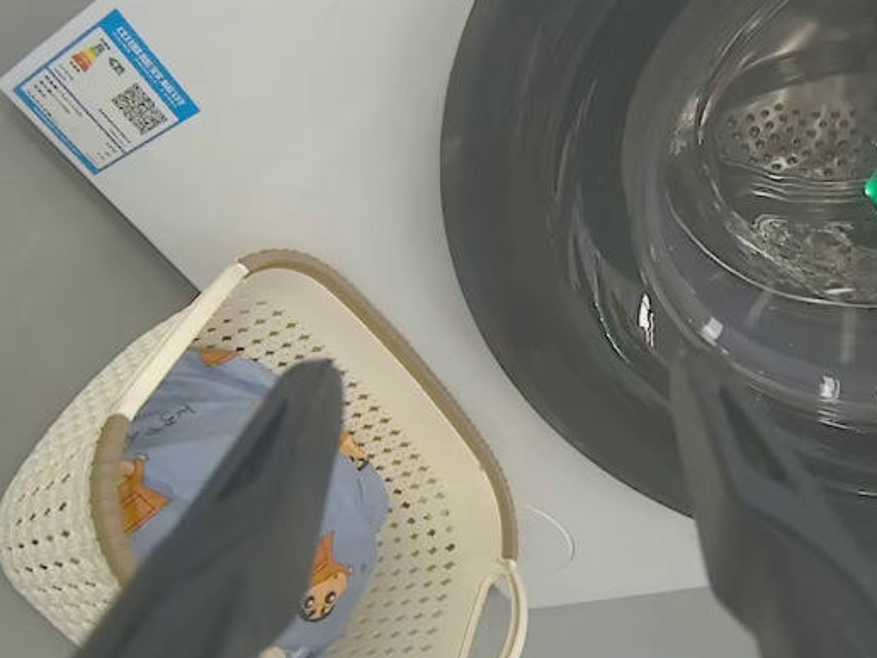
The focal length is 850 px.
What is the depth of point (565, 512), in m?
0.627
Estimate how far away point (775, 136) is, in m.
0.461
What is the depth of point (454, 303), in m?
0.514
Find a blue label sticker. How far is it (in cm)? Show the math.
Location: (102, 92)
Edges: (67, 50), (142, 144)
Span in the image = √((142 − 67)² + (144 − 50)²) = 120 px
True span ≈ 6.3 cm
Distance = focal length × true span / span in the image = 850 × 6.3 / 120 = 44.6 cm
